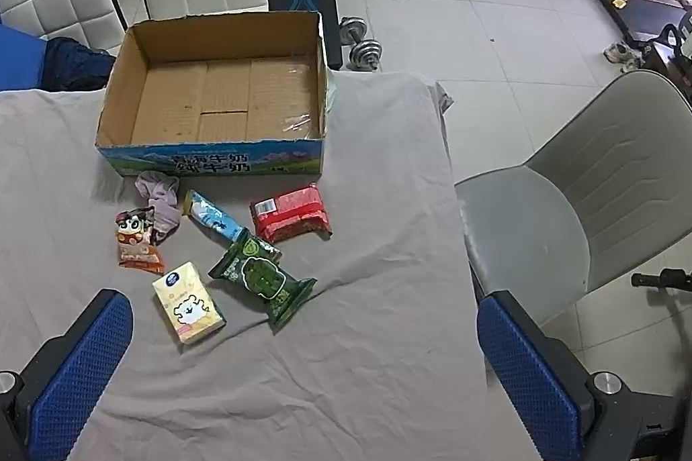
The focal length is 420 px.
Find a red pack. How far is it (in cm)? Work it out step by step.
Pixel: (291, 214)
Opposite edges: (254, 231), (323, 208)
Span in the image = √((323 − 254)² + (231 − 208)²) = 73 px
Physical span ≈ 10.0 cm
Distance = focal length × physical span / span in the image = 420 × 10.0 / 73 = 57.5 cm
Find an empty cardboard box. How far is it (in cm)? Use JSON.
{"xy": [218, 95], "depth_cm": 68.9}
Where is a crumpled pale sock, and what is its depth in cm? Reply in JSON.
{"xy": [162, 204], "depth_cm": 58.5}
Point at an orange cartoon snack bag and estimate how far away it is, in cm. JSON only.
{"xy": [137, 239], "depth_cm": 55.8}
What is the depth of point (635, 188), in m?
0.69
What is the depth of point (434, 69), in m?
1.66
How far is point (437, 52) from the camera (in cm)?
171.1
